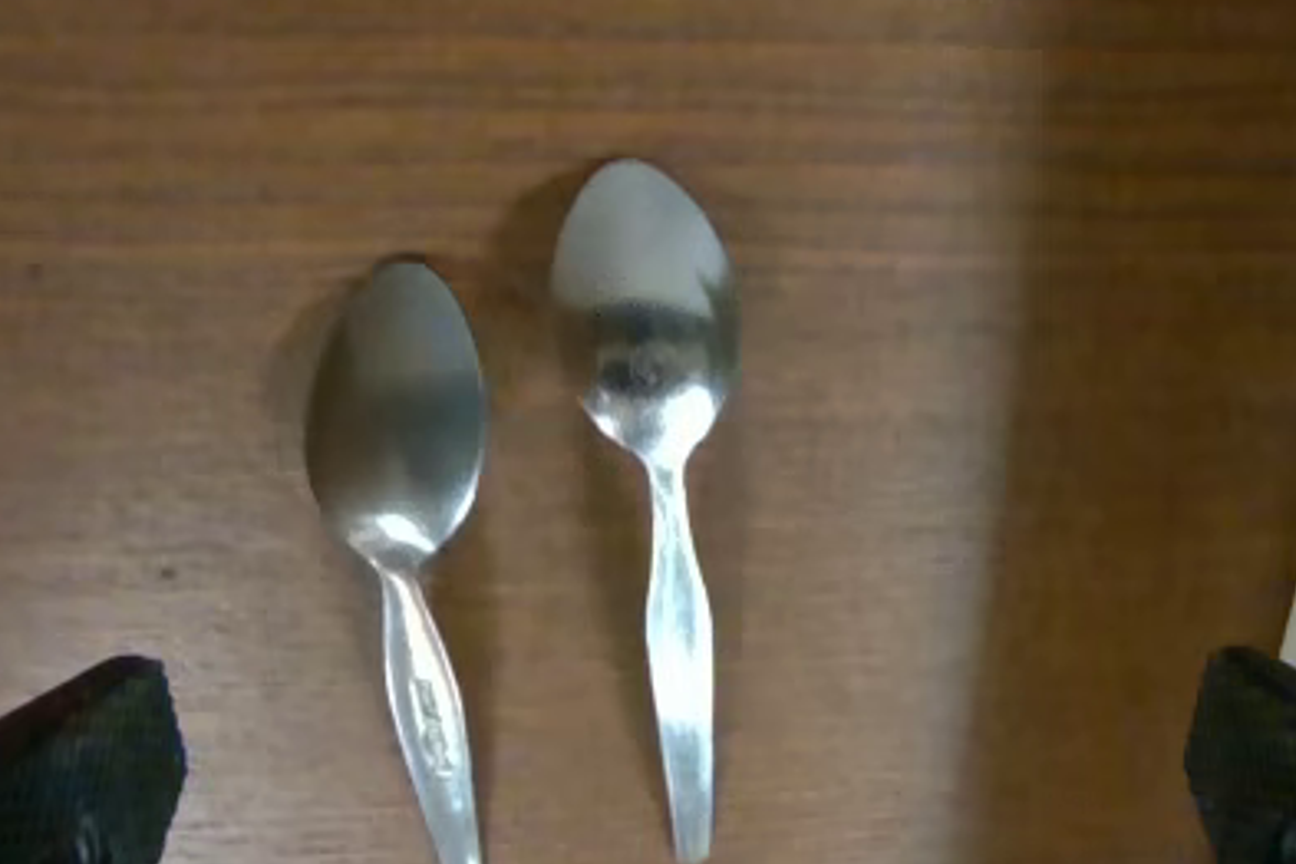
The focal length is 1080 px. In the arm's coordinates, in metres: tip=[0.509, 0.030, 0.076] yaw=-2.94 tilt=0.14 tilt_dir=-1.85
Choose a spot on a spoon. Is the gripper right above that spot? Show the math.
Spoon: pixel (641, 275)
Where the gripper would land: (657, 393)
Error right in the picture ≈ -0.003 m
Error up in the picture ≈ 0.017 m
Picture right, in the arm's axes = (cos(yaw), sin(yaw)) = (cos(-2.94), sin(-2.94)) = (-0.980, -0.200)
Picture up, in the arm's axes = (-sin(yaw), cos(yaw)) = (0.200, -0.980)
Move = error right × picture right + error up × picture up = -0.003 × (-0.980, -0.200) + 0.017 × (0.200, -0.980) = (0.006, -0.016) m
Goal = tip + move = (0.509, 0.030) + (0.006, -0.016) = (0.515, 0.014) m
Length of the move = √(0.006² + (-0.016)²) = 0.017 m
Lined up (within 0.02 m)? 0.017 < 0.02, so yes
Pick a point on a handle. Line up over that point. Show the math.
Handle: pixel (413, 657)
Where the gripper would land: (657, 393)
Error right in the picture ≈ -0.042 m
Error up in the picture ≈ -0.049 m
Picture right, in the arm's axes = (cos(yaw), sin(yaw)) = (cos(-2.94), sin(-2.94)) = (-0.980, -0.200)
Picture up, in the arm's axes = (-sin(yaw), cos(yaw)) = (0.200, -0.980)
Move = error right × picture right + error up × picture up = -0.042 × (-0.980, -0.200) + (-0.049) × (0.200, -0.980) = (0.031, 0.056) m
Goal = tip + move = (0.509, 0.030) + (0.031, 0.056) = (0.540, 0.086) m
Length of the move = √(0.031² + 0.056²) = 0.064 m
Already lined up (within 0.02 m)? 0.064 ≥ 0.02, so no
